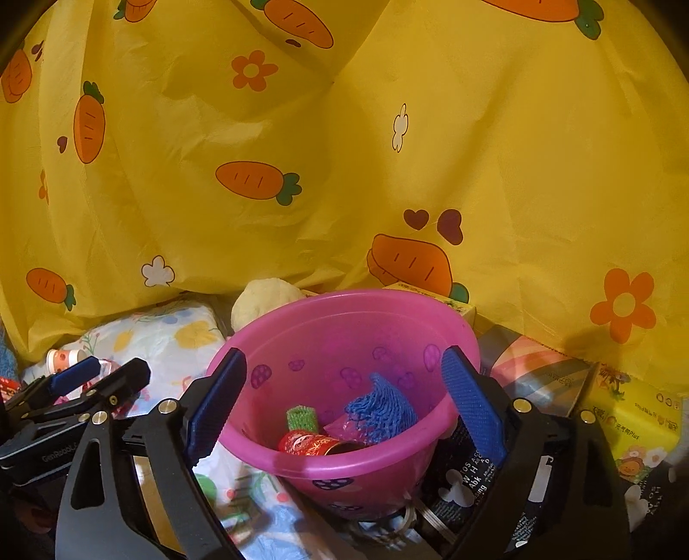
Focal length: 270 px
the pink plastic bowl near (358, 319) observed depth: 32.9 cm
the red paper cup near (308, 444)/the green scrap near (302, 417) farther from lens: the green scrap
the surface at (196, 412) distance from lens: 6.7 cm
shallower of the surface at (430, 190) and the surface at (414, 472): the surface at (414, 472)
the surface at (327, 297) camera distance: 32.7 cm
depth gap the surface at (263, 227) vs the surface at (131, 166): 19.2 cm
real distance the red paper cup near (308, 444) to the pink plastic bowl near (358, 319): 16.4 cm
the surface at (260, 201) distance from viewpoint: 49.8 cm
